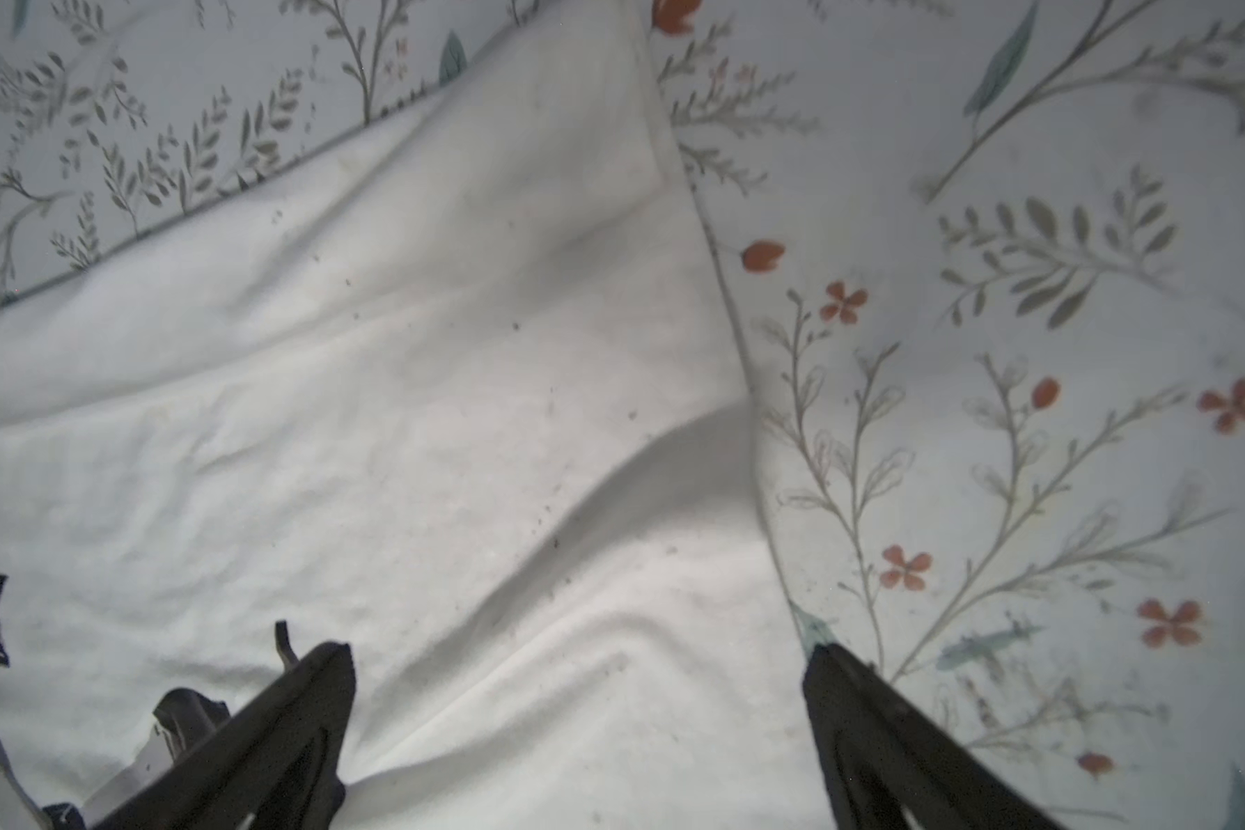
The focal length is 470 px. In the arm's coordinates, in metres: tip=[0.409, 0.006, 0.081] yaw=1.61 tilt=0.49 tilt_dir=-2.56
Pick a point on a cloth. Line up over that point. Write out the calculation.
Cloth: pixel (379, 413)
Going straight down, the gripper lands at: (630, 549)
Offset right in the picture ≈ -0.094 m
Offset up in the picture ≈ 0.042 m
Picture right, in the arm's axes = (cos(yaw), sin(yaw)) = (cos(1.61), sin(1.61)) = (-0.039, 0.999)
Picture up, in the arm's axes = (-sin(yaw), cos(yaw)) = (-0.999, -0.039)
Move = offset right · picture right + offset up · picture up = -0.094 · (-0.039, 0.999) + 0.042 · (-0.999, -0.039) = (-0.038, -0.096) m
New position = tip + move = (0.409, 0.006) + (-0.038, -0.096) = (0.371, -0.090) m
Length of the move = √((-0.038)² + (-0.096)²) = 0.103 m
Already lined up (within 0.02 m)? 0.103 ≥ 0.02, so no
